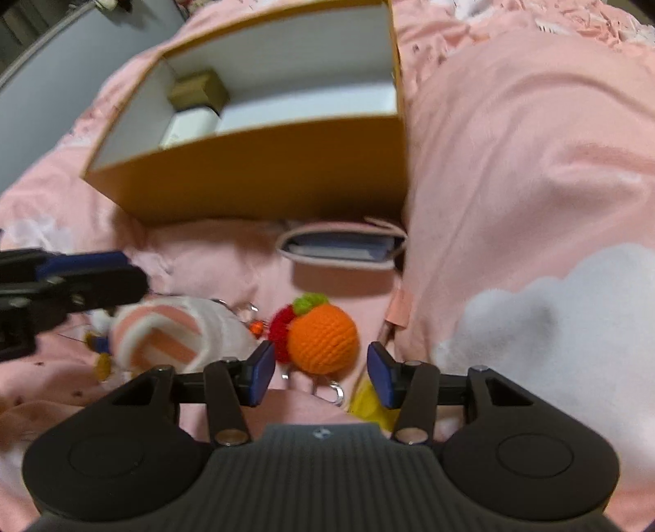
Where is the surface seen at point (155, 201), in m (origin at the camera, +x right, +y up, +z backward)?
(-0.165, 0.073, -0.268)

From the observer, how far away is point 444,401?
0.277ft

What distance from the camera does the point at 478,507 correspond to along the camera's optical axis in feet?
0.115

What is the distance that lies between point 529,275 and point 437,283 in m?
0.057

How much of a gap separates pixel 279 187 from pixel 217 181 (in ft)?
0.169

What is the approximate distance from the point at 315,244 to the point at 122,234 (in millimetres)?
245

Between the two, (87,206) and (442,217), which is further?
(87,206)

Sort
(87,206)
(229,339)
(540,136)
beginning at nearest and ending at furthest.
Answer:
(540,136) → (229,339) → (87,206)

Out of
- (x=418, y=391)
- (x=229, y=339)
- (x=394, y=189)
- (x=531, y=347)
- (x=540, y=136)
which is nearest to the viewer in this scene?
(x=418, y=391)

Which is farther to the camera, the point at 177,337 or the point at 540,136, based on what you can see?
the point at 177,337

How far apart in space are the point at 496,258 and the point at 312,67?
0.331 m

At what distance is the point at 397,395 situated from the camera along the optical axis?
91 millimetres

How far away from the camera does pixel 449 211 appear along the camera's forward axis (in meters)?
0.167

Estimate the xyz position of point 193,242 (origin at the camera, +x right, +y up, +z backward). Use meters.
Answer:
(-0.127, 0.033, -0.285)

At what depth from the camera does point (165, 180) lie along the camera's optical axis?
0.756 ft

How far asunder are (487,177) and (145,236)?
34.5 centimetres

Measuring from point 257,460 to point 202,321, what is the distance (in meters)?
0.145

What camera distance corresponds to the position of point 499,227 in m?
0.134

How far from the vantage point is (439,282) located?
16.5cm

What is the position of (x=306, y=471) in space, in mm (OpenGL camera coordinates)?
(-3, -34, -46)

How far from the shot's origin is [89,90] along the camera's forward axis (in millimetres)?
993

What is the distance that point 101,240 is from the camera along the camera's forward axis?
268 millimetres

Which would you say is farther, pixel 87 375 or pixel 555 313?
pixel 87 375
